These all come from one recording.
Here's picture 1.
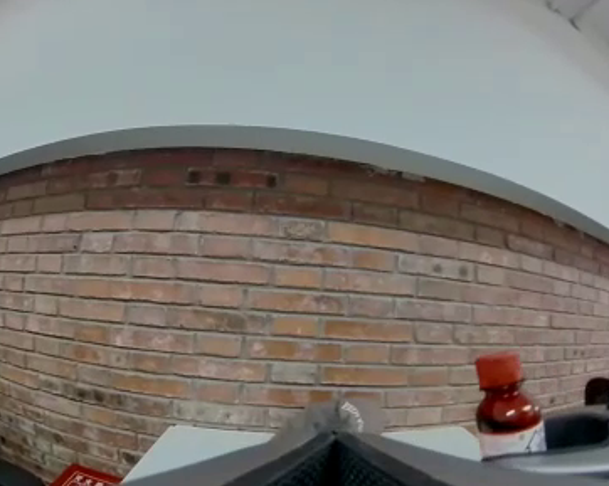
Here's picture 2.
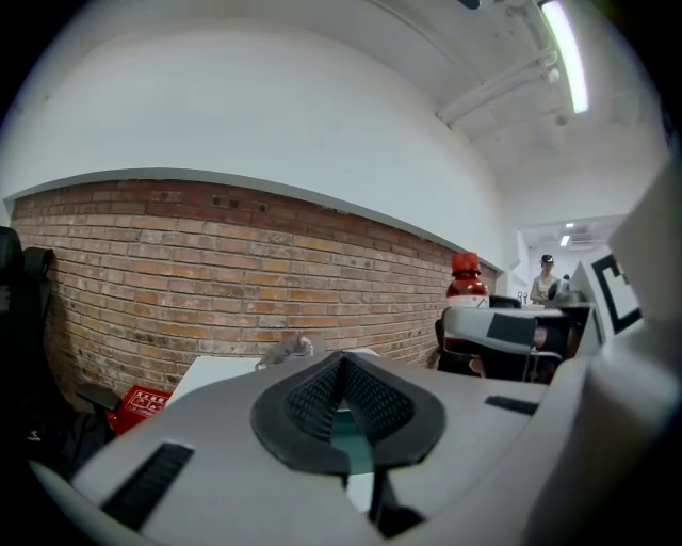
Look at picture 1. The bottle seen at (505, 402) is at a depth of 4.1 in.
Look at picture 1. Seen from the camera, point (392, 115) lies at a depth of 21.5 in.
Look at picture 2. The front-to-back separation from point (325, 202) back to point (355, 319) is 6.1 in.
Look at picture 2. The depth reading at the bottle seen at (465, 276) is 5.5 in.
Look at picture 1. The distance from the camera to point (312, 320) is 22.8 in.
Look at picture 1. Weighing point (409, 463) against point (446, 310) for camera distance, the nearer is point (409, 463).
